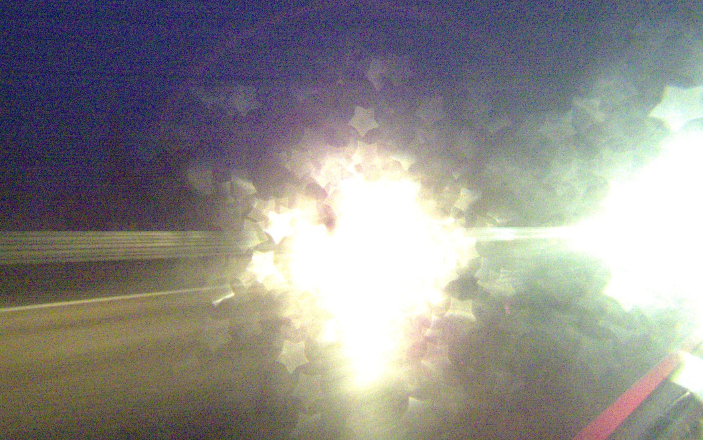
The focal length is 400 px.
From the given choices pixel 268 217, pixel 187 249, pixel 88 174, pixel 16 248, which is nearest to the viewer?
pixel 16 248

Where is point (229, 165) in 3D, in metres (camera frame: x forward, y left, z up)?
(16.87, 5.18, 2.24)

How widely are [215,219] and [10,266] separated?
6.84 metres

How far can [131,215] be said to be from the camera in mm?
13782

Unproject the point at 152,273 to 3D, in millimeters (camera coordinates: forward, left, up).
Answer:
(10776, 5391, -1388)

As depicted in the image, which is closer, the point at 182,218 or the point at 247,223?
the point at 182,218

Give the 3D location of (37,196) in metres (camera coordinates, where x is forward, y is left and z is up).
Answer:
(10.05, 7.95, 0.58)

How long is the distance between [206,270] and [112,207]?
4.56 meters

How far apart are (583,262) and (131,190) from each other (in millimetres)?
15964

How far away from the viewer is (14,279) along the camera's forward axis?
9.15 metres

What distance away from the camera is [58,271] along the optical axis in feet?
32.9

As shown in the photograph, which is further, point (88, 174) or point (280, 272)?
point (88, 174)

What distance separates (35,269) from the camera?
9.76m

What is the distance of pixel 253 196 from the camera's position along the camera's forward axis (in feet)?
59.1

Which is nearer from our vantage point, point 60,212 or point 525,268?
point 60,212

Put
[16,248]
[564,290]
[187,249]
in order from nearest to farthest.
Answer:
1. [564,290]
2. [16,248]
3. [187,249]

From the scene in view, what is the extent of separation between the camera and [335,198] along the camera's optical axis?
20835mm

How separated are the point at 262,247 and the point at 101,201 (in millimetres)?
5797

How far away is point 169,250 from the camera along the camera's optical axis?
440 inches

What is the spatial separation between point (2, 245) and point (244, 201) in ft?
26.6

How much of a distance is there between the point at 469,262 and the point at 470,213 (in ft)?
43.8

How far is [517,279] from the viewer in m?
9.92

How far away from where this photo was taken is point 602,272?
11229mm
